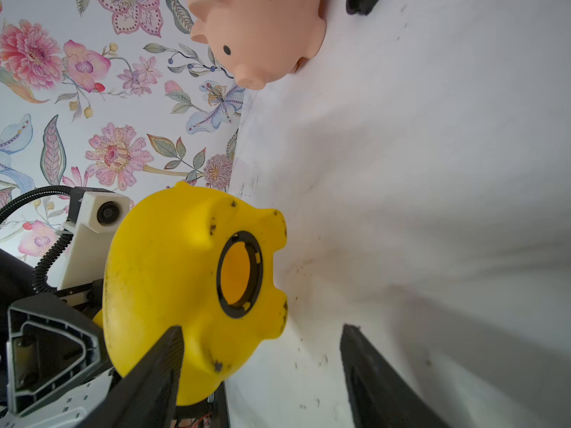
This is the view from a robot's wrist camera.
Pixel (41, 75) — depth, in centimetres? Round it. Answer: 48 cm
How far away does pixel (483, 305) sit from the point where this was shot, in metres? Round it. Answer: 0.08 m
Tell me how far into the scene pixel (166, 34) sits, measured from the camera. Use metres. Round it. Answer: 0.56 m
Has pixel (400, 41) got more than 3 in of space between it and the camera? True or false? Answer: true
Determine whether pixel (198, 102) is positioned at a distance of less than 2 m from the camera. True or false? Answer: true
